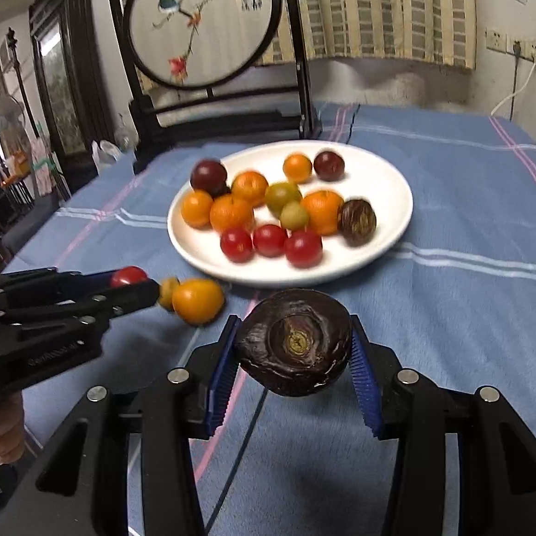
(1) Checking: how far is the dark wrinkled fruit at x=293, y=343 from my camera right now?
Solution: 10.0 cm
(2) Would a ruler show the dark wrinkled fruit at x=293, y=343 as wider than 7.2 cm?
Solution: no
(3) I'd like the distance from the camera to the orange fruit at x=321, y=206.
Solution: 25.3 cm
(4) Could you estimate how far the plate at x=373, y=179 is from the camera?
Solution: 32.0 cm
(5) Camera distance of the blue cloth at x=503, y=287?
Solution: 19.7 cm
